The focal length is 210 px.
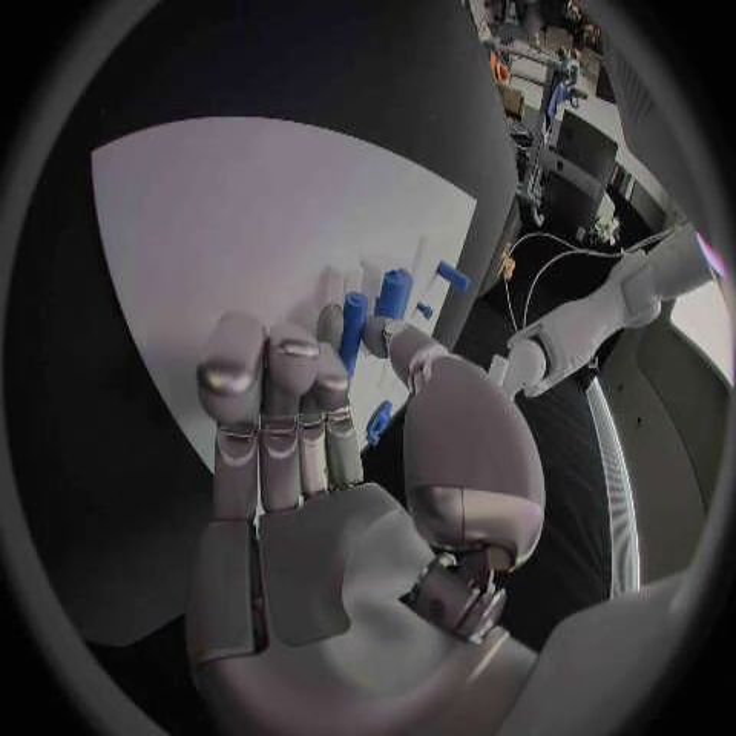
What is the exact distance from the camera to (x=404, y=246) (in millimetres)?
173

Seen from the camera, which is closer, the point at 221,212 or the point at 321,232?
the point at 221,212

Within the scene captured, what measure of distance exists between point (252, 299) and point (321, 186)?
6.2cm

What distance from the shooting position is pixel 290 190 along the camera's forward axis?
0.275ft

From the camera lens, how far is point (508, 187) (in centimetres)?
35.5

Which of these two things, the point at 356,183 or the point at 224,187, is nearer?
the point at 224,187

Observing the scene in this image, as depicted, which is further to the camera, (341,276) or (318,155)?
(341,276)

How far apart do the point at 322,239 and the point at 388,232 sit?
0.208ft

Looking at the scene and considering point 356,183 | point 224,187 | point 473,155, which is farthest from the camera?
point 473,155

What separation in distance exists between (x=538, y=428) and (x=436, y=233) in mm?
1647

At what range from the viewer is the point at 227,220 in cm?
7.0

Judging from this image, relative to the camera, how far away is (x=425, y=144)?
12.8 cm

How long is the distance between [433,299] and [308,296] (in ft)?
0.733

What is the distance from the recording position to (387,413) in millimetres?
360

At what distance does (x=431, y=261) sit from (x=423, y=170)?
0.093 meters

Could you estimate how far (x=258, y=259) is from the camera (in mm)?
90

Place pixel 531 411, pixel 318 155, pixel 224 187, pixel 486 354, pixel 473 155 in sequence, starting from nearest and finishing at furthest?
pixel 224 187 < pixel 318 155 < pixel 473 155 < pixel 531 411 < pixel 486 354

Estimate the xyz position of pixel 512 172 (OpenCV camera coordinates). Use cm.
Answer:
(36.2, -37.7, 33.2)

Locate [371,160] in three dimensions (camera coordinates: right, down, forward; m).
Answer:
(0.006, -0.105, 0.106)

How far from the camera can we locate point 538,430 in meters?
1.177

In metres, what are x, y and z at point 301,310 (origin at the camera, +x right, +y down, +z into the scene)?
(-0.039, -0.030, 0.127)

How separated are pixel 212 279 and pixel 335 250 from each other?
7.5cm

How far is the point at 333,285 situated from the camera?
0.137 metres
